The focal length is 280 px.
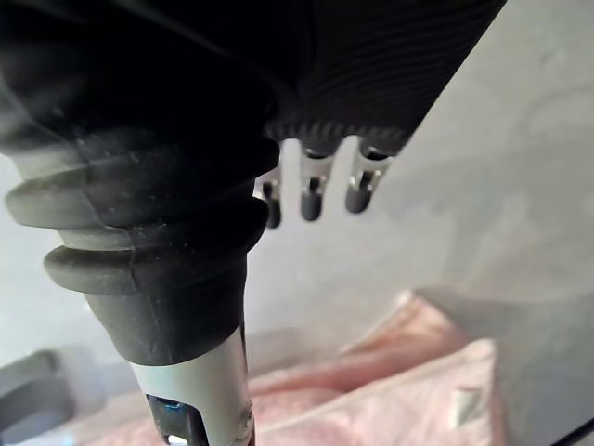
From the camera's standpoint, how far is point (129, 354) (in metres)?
0.076

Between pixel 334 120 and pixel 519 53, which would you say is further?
pixel 519 53

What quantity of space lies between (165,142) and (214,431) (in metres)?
0.091

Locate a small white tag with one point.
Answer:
[461, 400]

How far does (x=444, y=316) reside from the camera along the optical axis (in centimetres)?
30.0

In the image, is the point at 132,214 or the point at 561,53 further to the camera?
the point at 561,53

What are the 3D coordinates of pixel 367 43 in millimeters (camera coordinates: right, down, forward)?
(16, -40, 59)

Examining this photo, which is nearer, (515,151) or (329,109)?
(329,109)

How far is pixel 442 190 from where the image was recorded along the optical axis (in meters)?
0.301

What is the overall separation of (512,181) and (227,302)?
35.7cm

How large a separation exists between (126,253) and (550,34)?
47.7 centimetres

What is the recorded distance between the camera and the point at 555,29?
313mm

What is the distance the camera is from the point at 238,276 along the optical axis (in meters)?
0.076

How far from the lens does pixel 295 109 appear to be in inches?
3.03

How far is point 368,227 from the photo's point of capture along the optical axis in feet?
0.961

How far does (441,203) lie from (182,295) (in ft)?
0.995

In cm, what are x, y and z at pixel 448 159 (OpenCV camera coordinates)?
(17.0, -8.0, 30.2)

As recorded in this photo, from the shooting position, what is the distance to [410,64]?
2.55 inches
